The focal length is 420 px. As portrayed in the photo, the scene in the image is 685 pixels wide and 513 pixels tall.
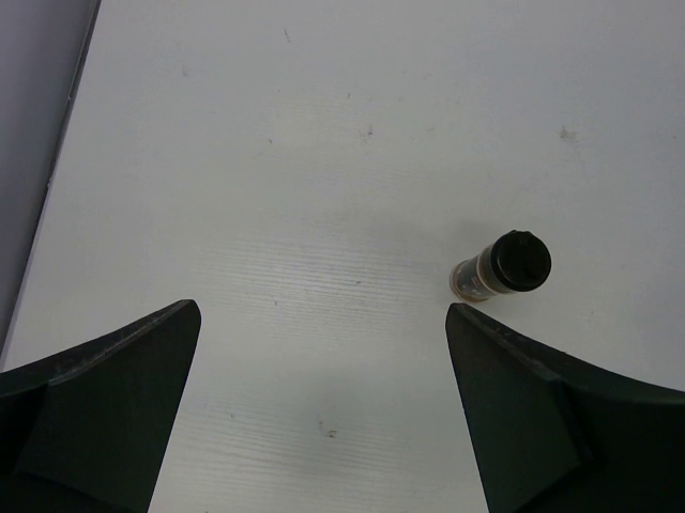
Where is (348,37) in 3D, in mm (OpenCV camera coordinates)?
(10, -227, 417)

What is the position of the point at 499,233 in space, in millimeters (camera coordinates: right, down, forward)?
(148, -28, 383)

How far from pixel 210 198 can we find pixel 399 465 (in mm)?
286

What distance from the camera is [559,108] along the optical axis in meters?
0.408

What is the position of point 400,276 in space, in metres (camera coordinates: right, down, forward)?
(0.056, 0.011, 0.374)

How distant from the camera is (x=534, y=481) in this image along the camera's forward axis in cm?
8.5

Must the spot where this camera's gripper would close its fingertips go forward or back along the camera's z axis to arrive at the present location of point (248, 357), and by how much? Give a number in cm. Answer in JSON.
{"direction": "forward", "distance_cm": 20.9}

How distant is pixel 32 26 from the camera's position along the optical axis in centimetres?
40.0

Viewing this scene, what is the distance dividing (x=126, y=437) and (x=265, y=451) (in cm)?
27.1

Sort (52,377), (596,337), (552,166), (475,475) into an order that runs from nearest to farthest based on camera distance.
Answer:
(52,377) < (475,475) < (596,337) < (552,166)

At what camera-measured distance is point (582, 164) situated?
397 millimetres

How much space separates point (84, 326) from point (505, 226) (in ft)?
1.268

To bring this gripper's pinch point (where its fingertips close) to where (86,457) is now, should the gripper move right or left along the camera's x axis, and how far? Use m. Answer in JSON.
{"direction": "left", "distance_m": 0.045}

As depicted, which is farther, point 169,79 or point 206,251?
point 169,79

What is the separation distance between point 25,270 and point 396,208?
1.152ft

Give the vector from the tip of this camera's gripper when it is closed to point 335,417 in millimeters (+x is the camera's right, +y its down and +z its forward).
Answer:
(3, 113, 201)

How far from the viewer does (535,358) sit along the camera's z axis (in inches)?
3.62

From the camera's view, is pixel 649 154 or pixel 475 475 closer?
pixel 475 475

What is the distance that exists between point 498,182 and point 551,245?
0.076 metres

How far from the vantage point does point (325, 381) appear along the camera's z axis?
14.02 inches

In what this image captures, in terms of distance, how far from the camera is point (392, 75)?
0.410 m

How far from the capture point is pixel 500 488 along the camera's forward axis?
0.338 ft

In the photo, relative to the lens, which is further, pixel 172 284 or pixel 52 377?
pixel 172 284

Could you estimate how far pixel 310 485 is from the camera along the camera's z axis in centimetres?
34.1

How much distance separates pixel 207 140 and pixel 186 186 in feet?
0.160

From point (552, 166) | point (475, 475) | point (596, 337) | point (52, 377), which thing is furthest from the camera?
point (552, 166)

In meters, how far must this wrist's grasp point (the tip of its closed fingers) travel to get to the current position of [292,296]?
0.222
